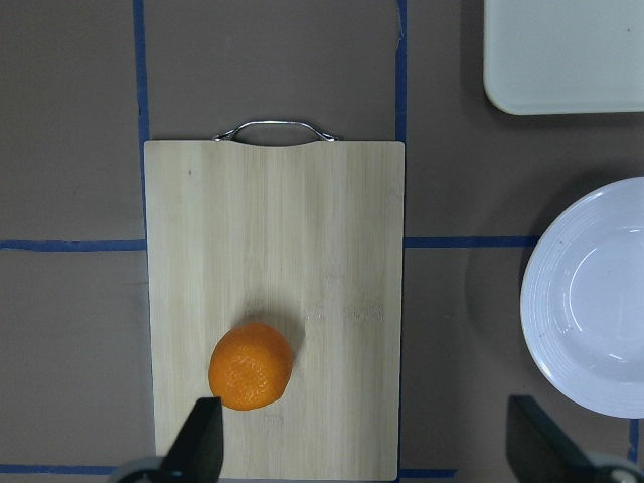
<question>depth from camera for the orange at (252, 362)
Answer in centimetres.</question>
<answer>Close to 38.6 centimetres.</answer>
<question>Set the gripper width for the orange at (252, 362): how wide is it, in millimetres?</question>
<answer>About 68 millimetres.</answer>
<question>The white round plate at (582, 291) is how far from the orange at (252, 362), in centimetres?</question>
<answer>31.4 centimetres or so.</answer>
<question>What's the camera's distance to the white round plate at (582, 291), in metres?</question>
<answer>Approximately 0.442 metres.</answer>
